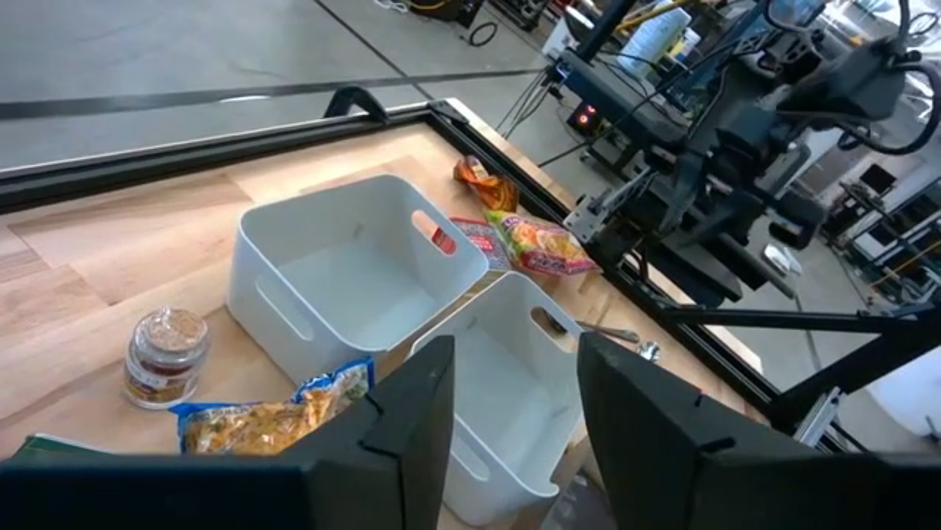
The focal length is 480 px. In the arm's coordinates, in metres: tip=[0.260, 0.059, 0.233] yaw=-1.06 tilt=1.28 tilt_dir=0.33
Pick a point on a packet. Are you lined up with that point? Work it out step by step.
Packet: at (221, 427)
Where the gripper would land, going straight down: below the image
Error right in the image ≈ -0.053 m
Error up in the image ≈ 0.063 m
Image right, in the arm's axes = (cos(yaw), sin(yaw)) = (cos(-1.06), sin(-1.06)) = (0.489, -0.872)
Image up, in the arm's axes = (-sin(yaw), cos(yaw)) = (0.872, 0.489)
Move = error right × image right + error up × image up = -0.053 × (0.489, -0.872) + 0.063 × (0.872, 0.489) = (0.029, 0.077) m
New position = tip + move = (0.260, 0.059) + (0.029, 0.077) = (0.289, 0.136) m
Distance to move = √(0.029² + 0.077²) = 0.082 m
Lined up (within 0.02 m)? 0.082 ≥ 0.02, so no
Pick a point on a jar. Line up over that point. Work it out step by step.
Jar: at (168, 348)
Where the gripper would land, going straight down: below the image
Error right in the image ≈ -0.096 m
Error up in the image ≈ 0.102 m
Image right, in the arm's axes = (cos(yaw), sin(yaw)) = (cos(-1.06), sin(-1.06)) = (0.489, -0.872)
Image up, in the arm's axes = (-sin(yaw), cos(yaw)) = (0.872, 0.489)
Move = error right × image right + error up × image up = -0.096 × (0.489, -0.872) + 0.102 × (0.872, 0.489) = (0.042, 0.134) m
New position = tip + move = (0.260, 0.059) + (0.042, 0.134) = (0.302, 0.193) m
Distance to move = √(0.042² + 0.134²) = 0.140 m
Lined up already (within 0.02 m)? 0.140 ≥ 0.02, so no
